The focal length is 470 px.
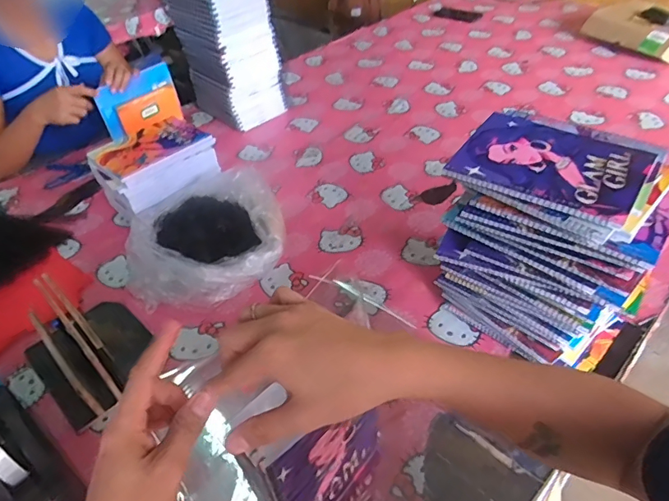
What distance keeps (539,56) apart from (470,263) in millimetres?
1183

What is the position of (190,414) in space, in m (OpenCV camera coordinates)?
(-0.105, 0.120, 0.344)

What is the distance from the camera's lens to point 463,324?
0.732 metres

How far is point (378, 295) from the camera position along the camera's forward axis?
2.598 ft

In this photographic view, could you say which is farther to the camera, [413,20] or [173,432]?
[413,20]

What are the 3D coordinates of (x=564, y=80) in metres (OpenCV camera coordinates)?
(0.653, -0.483, 1.341)

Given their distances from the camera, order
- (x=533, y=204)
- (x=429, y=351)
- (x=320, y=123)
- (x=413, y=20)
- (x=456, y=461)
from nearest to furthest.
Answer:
(x=429, y=351)
(x=533, y=204)
(x=456, y=461)
(x=320, y=123)
(x=413, y=20)

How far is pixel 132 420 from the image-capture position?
1.063 feet

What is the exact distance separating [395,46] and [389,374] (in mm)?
1495

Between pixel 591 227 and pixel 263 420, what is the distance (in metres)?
0.378

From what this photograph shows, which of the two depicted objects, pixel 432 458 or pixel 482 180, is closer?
pixel 482 180

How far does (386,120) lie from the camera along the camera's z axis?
48.45 inches

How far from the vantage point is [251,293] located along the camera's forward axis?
816mm

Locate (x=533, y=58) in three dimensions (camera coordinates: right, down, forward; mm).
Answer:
(630, -607, 1490)

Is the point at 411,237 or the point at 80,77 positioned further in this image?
the point at 80,77

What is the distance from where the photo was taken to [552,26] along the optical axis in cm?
165.1

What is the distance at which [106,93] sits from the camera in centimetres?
112.9

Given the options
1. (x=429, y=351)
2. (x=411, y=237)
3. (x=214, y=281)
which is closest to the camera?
(x=429, y=351)

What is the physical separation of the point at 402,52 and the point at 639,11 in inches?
30.28

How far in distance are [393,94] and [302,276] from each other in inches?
28.43

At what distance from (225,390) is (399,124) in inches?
39.70

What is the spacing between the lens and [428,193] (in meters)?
0.978

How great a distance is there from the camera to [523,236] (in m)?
0.545
